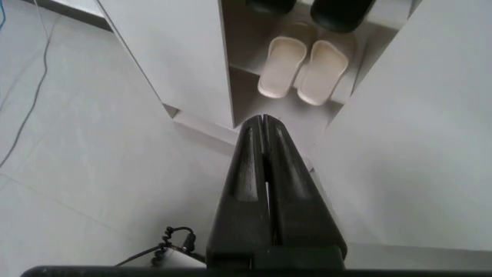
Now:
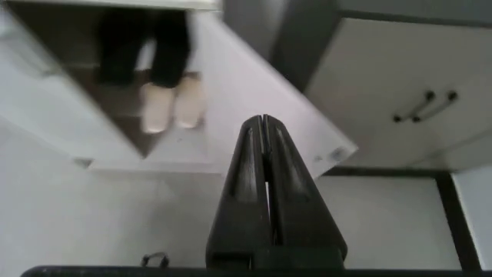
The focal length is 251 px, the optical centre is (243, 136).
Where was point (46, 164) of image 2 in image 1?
[138, 106]
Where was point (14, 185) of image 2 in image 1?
[107, 118]
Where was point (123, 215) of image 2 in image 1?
[192, 180]
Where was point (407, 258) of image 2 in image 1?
out of view
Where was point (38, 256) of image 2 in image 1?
[106, 191]
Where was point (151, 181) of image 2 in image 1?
[229, 156]
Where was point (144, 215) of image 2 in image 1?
[212, 189]
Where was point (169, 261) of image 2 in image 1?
hidden
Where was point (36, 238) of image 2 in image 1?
[109, 174]
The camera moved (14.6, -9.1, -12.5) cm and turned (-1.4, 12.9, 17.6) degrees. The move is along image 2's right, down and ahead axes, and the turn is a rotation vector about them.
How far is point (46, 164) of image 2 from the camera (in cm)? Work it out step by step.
In image 1: (138, 106)
Lens distortion: small
Without the rotation = (138, 106) rotated by (1.4, -12.9, -17.6) degrees = (58, 143)
Disparity in y = 143 - 164 = -21 px
Pixels from centre = 143 - 136 = 7 px
Depth = (focal length * move down - pixels from centre * move ahead) / disparity = (251 * (-9.1) - 7 * (-12.5)) / (-21) = (-2284.1 - (-87.5)) / (-21) = -2196.6 / (-21) = 104.6 cm
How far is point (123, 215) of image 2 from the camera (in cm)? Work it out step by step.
In image 1: (192, 180)
Lens distortion: small
Without the rotation = (192, 180) rotated by (1.4, -12.9, -17.6) degrees = (147, 200)
Disparity in x = 147 - 123 = 24 px
Pixels from centre = 147 - 243 = -96 px
Depth = (focal length * move right - pixels from centre * move ahead) / disparity = (251 * 14.6 - (-96) * (-12.5)) / 24 = (3664.6 - 1200) / 24 = 2464.6 / 24 = 102.7 cm
